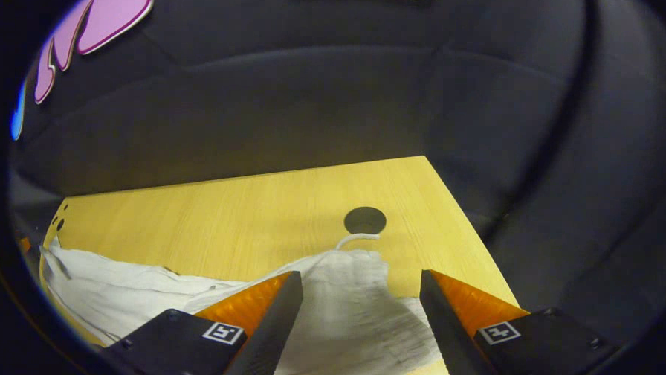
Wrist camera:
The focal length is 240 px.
(1) What is the distance between the camera and the surface at <517, 185>? Reply in plain English.
Solution: The surface at <517, 185> sits about 39 centimetres away.
(2) Quick one: depth of the surface at <314, 40>? Reply in plain English.
Solution: 20 centimetres.
(3) How far back from the lens is the surface at <323, 133>? Reply in plain English.
Solution: I'd say 32 centimetres.
(4) Distance of the surface at <384, 82> from the lens? Reply in plain English.
Solution: Roughly 25 centimetres from the viewpoint.
(5) Give me the range from the camera to the surface at <342, 103>. Reply in plain English.
Solution: Estimated at 28 centimetres.
